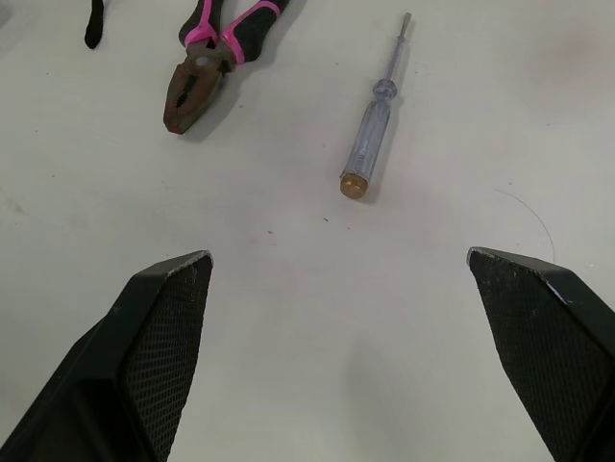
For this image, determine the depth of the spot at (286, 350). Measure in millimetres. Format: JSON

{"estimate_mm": 155}

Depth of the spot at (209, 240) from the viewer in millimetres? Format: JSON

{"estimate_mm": 178}

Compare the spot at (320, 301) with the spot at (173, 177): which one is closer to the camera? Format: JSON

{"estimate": "spot at (320, 301)"}

